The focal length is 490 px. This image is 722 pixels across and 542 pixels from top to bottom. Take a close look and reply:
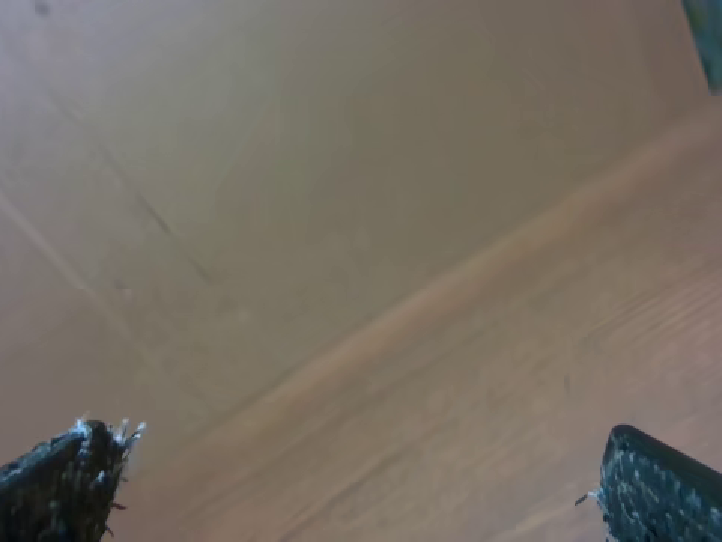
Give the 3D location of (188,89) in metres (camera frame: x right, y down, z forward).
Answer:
(-0.201, -0.212, 0.569)

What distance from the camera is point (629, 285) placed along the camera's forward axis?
43.8 centimetres

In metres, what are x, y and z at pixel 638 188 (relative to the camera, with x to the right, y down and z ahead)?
(0.325, -0.096, 0.562)

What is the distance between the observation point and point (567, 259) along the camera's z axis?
1.733 feet

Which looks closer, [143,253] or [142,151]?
[142,151]

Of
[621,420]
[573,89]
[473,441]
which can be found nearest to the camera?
[621,420]

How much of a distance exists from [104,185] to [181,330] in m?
0.207

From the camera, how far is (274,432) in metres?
0.594

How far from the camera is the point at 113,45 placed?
54.8 centimetres

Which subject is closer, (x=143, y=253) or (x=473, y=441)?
(x=473, y=441)

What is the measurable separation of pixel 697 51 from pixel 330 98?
468 mm

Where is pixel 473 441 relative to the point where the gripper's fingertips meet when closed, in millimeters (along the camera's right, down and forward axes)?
(90, 104, 300)

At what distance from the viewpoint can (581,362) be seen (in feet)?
1.300

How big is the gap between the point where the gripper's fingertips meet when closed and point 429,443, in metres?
0.354

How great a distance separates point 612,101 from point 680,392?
16.94 inches

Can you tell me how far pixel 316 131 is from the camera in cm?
59.5

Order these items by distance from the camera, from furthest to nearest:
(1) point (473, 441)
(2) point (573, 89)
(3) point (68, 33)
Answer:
(2) point (573, 89) → (3) point (68, 33) → (1) point (473, 441)

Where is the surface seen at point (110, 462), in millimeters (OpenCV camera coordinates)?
(-47, 36, 91)

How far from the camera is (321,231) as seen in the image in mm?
633

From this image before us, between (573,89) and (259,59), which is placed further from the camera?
(573,89)

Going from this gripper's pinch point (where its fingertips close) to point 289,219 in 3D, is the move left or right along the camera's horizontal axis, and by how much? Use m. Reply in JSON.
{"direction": "left", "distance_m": 0.092}

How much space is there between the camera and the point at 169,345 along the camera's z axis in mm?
663

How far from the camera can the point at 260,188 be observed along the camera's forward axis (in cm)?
61.1

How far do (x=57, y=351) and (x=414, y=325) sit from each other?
476 millimetres

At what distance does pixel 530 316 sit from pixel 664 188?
22.0cm

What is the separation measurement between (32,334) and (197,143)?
34.0 cm

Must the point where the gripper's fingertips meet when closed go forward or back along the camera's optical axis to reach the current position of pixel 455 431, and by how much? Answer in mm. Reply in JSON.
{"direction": "forward", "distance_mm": 321}
